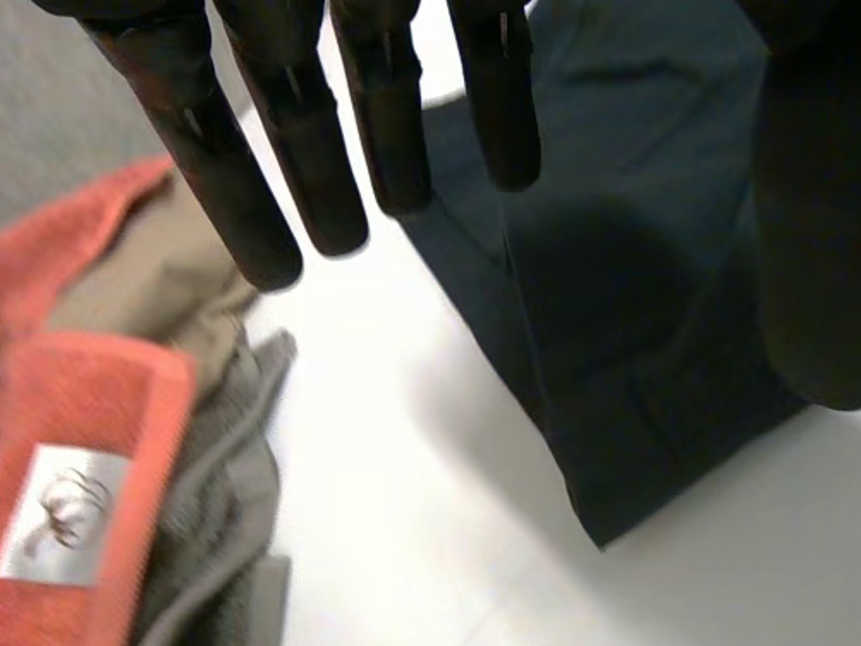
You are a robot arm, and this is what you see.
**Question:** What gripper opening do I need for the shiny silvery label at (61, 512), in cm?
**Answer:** It's about 3.3 centimeters across.

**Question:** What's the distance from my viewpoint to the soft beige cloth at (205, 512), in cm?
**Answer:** The camera is 28.9 centimeters from the soft beige cloth at (205, 512).

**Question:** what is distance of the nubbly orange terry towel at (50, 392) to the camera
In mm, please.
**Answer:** It's roughly 280 millimeters from the lens.

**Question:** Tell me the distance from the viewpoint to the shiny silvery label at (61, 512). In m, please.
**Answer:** Estimated at 0.256 meters.

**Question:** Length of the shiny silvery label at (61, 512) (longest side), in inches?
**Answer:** Best guess, 2.0 inches.

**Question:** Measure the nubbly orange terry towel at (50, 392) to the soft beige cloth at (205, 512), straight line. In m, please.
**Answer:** 0.081 meters

